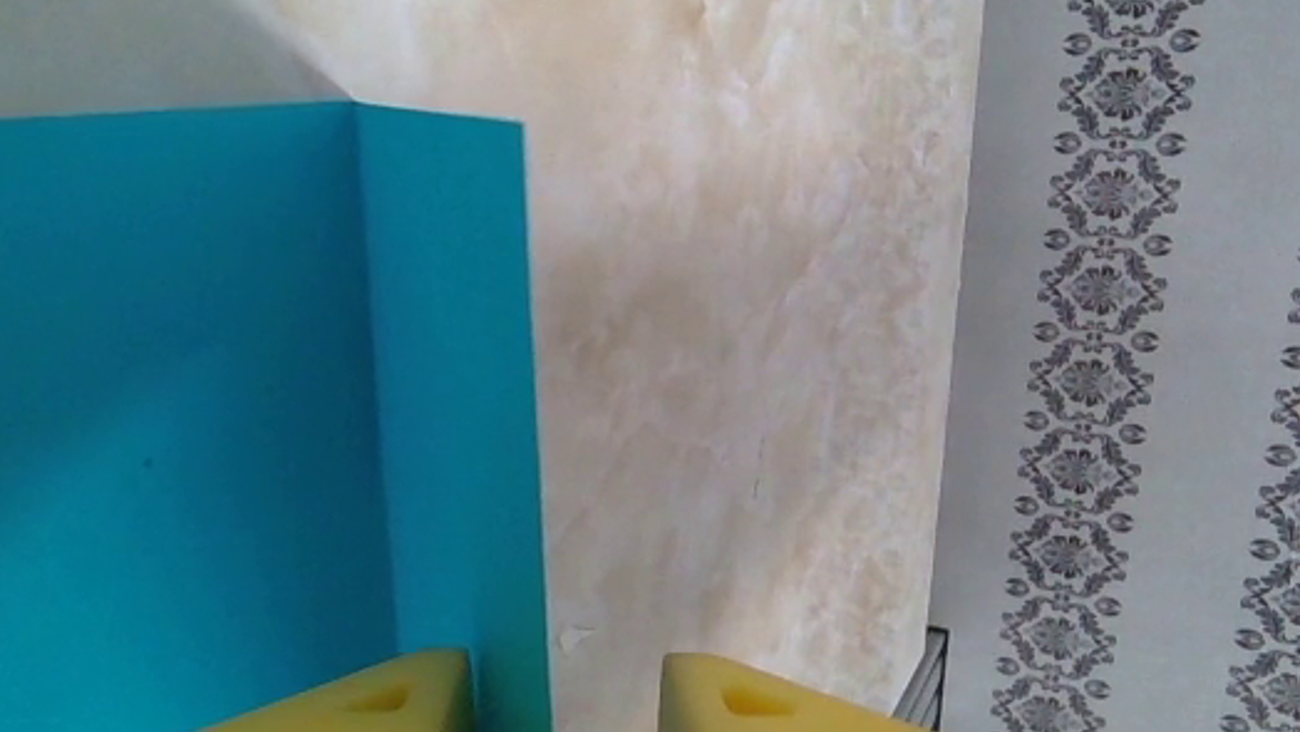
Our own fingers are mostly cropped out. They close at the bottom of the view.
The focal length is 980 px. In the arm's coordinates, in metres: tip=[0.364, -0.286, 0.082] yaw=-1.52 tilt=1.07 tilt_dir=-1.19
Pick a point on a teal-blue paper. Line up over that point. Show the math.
Teal-blue paper: pixel (160, 410)
Spot straight below the gripper: (140, 564)
Offset right in the picture ≈ 0.004 m
Offset up in the picture ≈ 0.020 m
Picture right, in the arm's axes = (cos(yaw), sin(yaw)) = (cos(-1.52), sin(-1.52)) = (0.051, -0.999)
Picture up, in the arm's axes = (-sin(yaw), cos(yaw)) = (0.999, 0.051)
Move = offset right × picture right + offset up × picture up = 0.004 × (0.051, -0.999) + 0.020 × (0.999, 0.051) = (0.020, -0.003) m
Goal = tip + move = (0.364, -0.286) + (0.020, -0.003) = (0.384, -0.289) m
Distance to move = √(0.020² + (-0.003)²) = 0.02022 m
Already lined up (within 0.02 m)? 0.02022 ≥ 0.02, so no
